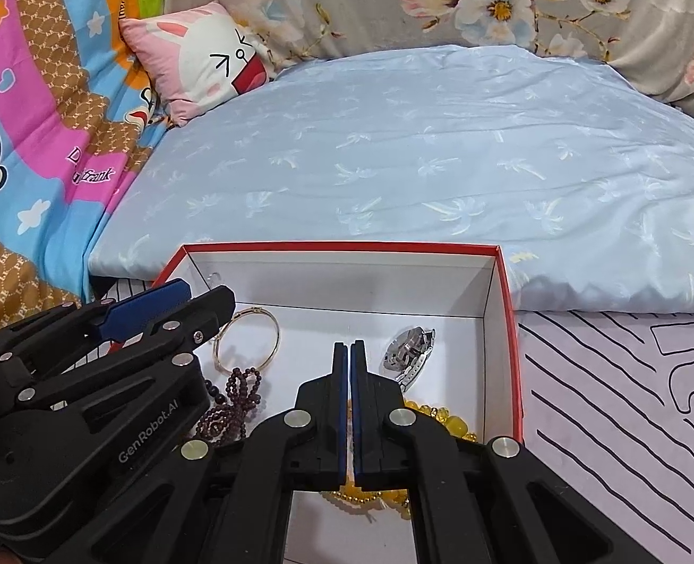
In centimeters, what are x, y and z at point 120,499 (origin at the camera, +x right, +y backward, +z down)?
(-4.7, -4.5, 4.5)

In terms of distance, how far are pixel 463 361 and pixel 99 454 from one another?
0.20 metres

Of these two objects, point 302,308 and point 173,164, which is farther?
point 173,164

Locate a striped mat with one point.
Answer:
(630, 393)

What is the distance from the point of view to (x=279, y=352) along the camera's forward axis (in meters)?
0.23

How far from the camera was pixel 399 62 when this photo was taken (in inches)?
26.85

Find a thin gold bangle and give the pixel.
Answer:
[248, 344]

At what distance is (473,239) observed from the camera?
0.23m

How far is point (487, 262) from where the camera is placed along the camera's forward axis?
18.4 centimetres

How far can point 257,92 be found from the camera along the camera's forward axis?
708 millimetres

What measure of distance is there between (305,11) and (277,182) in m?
0.73

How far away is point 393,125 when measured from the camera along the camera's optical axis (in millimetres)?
404

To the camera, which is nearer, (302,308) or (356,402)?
(356,402)

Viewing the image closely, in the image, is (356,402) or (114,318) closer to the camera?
(356,402)

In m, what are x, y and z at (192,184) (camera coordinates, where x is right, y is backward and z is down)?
(-0.200, -0.379, -0.124)

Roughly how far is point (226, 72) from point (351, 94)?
38.5cm

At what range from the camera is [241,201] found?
0.32 m

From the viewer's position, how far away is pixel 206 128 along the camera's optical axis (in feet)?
1.84

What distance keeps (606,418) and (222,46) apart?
982 millimetres

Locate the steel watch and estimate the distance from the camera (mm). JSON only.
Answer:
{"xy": [410, 349], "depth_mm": 198}
